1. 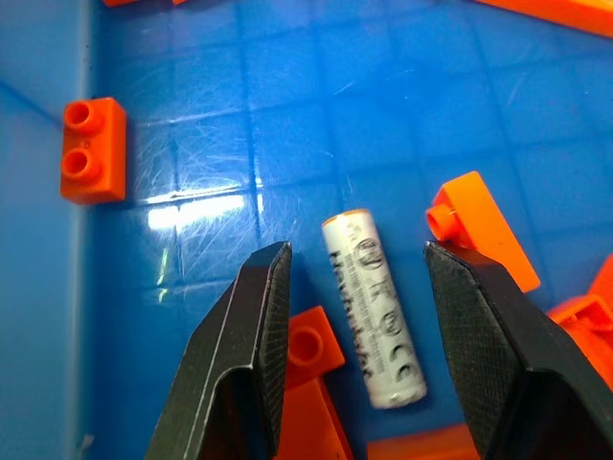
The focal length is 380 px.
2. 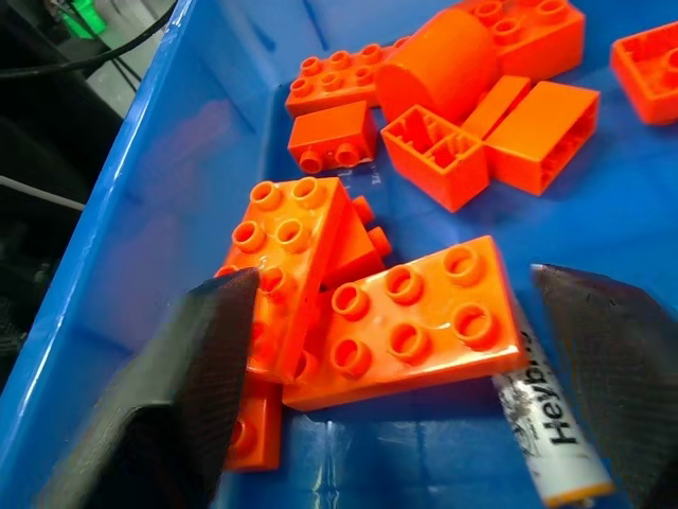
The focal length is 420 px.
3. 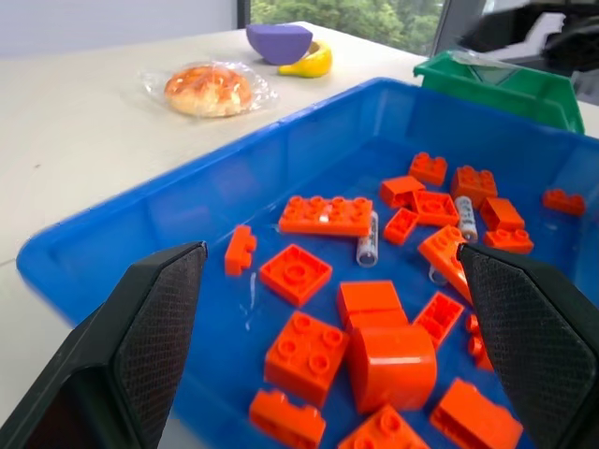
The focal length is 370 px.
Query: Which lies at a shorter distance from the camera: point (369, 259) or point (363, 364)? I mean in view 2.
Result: The nearer one is point (363, 364).
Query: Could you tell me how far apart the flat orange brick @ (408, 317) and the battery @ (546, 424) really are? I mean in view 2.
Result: Approximately 3.7 centimetres.
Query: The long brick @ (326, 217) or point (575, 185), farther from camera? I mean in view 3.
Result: That would be point (575, 185).
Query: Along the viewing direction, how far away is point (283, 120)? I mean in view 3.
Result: Depth: 26.4 centimetres.
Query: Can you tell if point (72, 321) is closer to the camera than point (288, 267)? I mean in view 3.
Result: Yes.
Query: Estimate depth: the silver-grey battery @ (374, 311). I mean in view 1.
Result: Maybe 9.8 centimetres.
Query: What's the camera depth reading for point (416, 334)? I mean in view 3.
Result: Point (416, 334) sits about 16.5 centimetres away.
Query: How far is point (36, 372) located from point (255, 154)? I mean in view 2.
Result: About 13.1 centimetres apart.
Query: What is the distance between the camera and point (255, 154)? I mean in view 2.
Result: 19.0 centimetres.
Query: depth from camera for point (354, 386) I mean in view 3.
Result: Somewhere near 17.1 centimetres.
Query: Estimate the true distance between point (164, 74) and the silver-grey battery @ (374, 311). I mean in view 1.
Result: Around 11.0 centimetres.
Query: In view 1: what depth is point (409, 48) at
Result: 13.4 centimetres or so.
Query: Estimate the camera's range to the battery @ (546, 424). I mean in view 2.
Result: That's 9.0 centimetres.
